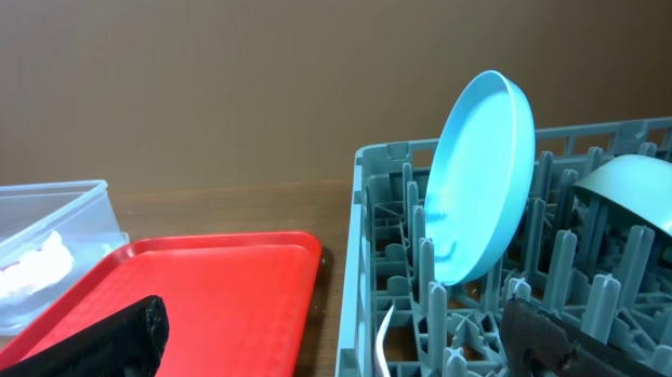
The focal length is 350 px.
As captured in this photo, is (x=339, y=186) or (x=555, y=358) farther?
(x=339, y=186)

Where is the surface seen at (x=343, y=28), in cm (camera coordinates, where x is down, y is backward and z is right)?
(-24.2, -52.7, 1.2)

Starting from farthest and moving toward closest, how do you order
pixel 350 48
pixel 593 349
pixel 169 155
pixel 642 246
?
pixel 169 155
pixel 350 48
pixel 642 246
pixel 593 349

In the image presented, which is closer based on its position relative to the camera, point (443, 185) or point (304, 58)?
point (443, 185)

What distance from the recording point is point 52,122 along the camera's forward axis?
25.46 inches

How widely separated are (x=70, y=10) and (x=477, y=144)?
0.650m

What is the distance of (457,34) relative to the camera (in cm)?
51.6

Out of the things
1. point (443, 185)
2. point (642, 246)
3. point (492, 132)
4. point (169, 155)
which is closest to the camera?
point (642, 246)

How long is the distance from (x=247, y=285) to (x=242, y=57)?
0.364m

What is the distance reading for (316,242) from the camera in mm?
434

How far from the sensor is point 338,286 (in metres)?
0.380

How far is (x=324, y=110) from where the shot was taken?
0.587m

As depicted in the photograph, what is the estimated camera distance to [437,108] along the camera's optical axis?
1.859ft

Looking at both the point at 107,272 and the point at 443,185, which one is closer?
the point at 443,185

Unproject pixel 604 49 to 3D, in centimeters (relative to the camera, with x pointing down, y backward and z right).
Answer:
(-20.3, -50.5, 39.0)

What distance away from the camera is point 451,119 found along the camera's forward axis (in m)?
0.374

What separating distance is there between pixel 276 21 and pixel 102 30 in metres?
0.292

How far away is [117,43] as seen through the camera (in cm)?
57.1

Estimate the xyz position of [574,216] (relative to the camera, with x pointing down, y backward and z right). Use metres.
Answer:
(0.028, -0.349, 0.238)

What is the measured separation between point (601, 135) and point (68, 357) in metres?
0.553

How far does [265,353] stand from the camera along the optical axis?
31.1 centimetres

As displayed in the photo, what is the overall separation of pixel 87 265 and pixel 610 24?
2.588ft

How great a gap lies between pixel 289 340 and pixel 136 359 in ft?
0.842
